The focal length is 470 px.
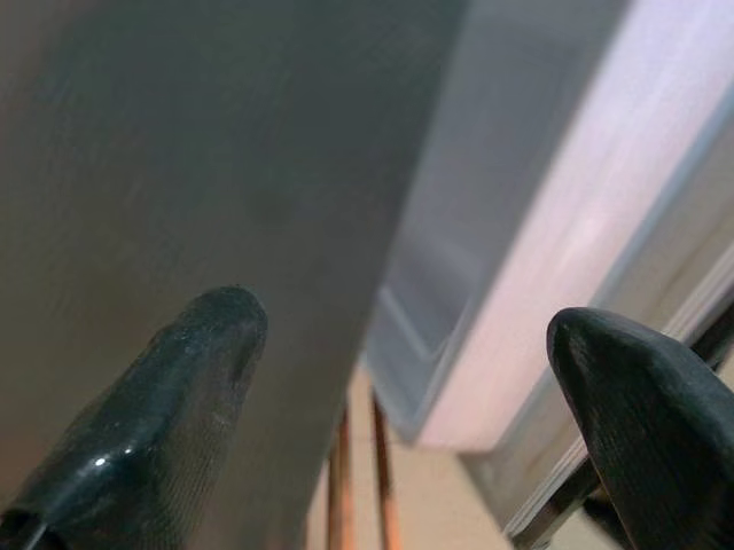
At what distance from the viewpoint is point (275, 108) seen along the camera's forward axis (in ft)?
0.397

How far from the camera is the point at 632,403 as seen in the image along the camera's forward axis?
0.230ft

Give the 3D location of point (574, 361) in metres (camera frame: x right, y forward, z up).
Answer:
(0.039, 0.088, -0.016)

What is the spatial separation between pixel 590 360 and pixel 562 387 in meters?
0.015

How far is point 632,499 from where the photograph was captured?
0.069 meters

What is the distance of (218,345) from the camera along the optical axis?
75mm

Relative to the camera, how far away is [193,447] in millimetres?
73

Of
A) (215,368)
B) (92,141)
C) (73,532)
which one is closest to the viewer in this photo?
(73,532)

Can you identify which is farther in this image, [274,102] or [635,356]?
[274,102]

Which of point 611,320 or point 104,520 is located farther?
point 611,320

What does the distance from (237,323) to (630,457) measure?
6.6 cm

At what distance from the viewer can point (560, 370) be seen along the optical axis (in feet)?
0.308

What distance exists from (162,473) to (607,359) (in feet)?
0.230

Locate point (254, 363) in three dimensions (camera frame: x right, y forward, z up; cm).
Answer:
(-2.4, 9.6, -1.8)

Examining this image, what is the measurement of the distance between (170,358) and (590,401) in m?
0.070

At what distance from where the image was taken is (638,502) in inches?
2.66

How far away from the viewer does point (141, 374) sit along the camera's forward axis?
63 millimetres

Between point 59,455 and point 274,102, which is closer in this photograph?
point 59,455

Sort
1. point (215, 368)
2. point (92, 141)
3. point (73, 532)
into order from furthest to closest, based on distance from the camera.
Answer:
point (92, 141)
point (215, 368)
point (73, 532)

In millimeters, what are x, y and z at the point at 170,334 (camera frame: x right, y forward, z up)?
(-30, 71, -9)

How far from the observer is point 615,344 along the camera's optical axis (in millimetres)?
76
